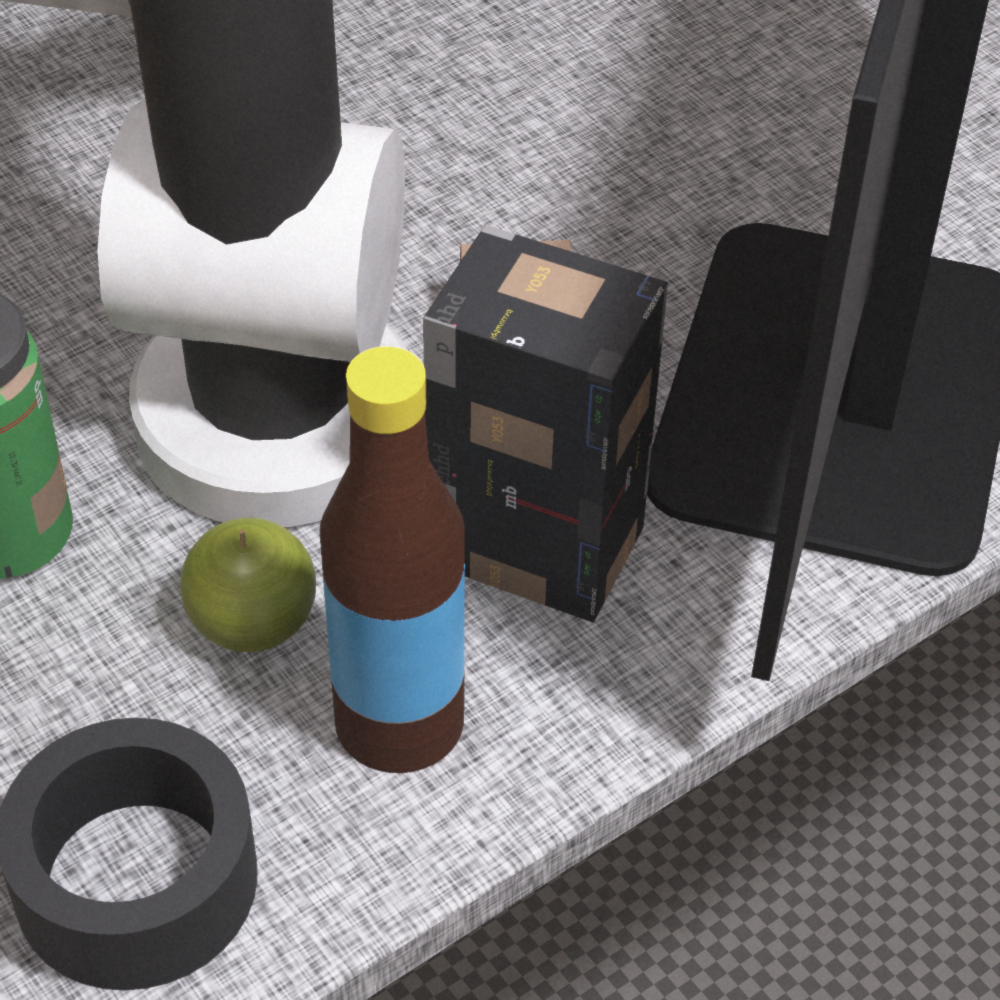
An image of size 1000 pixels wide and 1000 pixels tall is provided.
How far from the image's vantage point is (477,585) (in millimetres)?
1048

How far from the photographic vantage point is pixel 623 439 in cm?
96.2

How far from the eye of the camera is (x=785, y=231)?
1.20m

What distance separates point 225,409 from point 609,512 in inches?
7.94

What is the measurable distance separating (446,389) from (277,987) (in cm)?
26.8

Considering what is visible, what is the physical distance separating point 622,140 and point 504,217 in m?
0.10

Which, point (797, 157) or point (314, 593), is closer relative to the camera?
point (314, 593)

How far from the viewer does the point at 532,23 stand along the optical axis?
1.33m

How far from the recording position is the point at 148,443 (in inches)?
41.85

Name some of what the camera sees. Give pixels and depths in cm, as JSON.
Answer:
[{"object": "box", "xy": [544, 414], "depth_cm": 93.8}]

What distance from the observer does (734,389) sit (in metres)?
1.12

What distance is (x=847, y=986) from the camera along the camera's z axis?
172.0cm

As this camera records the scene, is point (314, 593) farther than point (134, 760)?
Yes

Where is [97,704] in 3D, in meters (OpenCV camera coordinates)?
(-0.187, 0.095, 1.000)

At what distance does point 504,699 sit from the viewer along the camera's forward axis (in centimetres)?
100.5

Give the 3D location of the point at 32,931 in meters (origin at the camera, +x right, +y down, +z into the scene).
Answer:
(-0.195, 0.180, 0.898)

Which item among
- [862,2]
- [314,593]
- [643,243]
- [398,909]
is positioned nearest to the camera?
[398,909]

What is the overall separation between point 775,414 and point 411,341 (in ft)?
0.65
